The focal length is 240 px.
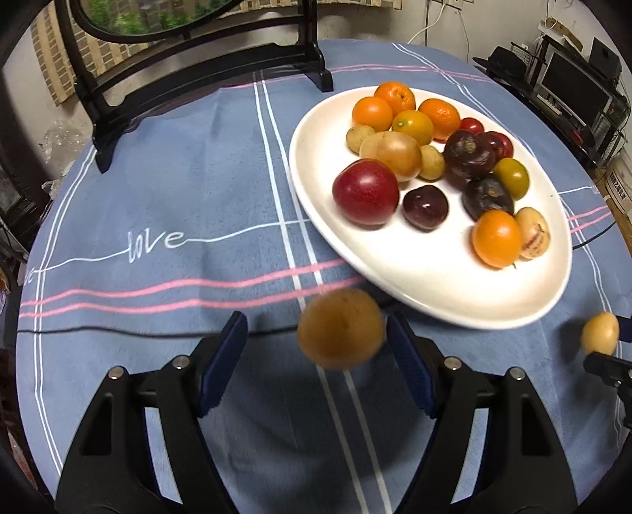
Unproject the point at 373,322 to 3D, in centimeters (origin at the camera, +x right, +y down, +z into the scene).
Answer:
(2.8, 3.5, 11.1)

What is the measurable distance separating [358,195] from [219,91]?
30.3 centimetres

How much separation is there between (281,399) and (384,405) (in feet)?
0.187

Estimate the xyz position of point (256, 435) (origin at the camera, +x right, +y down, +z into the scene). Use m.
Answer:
(-0.032, 0.100, 0.101)

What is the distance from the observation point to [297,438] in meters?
0.101

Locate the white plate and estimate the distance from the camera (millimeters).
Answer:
(435, 310), 100 millimeters

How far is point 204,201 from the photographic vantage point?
18.0 cm

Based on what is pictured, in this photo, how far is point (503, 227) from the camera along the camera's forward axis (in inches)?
4.62

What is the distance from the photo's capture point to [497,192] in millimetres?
142

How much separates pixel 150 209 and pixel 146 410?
0.162 meters

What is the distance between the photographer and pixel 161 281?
0.142 m

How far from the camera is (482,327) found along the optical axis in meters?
0.095

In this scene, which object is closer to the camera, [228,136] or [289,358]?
[289,358]

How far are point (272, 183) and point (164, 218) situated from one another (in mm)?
95

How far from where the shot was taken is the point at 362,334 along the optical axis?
10.8cm

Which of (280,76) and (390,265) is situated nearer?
(390,265)

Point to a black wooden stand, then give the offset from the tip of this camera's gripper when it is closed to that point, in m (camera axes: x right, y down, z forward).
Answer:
(205,75), offset (-0.157, -0.286, 0.124)

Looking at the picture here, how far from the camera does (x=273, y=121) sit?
0.235 meters

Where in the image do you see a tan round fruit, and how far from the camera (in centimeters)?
(340,328), 10.7 centimeters

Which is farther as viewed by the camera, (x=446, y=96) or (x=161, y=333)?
(x=446, y=96)
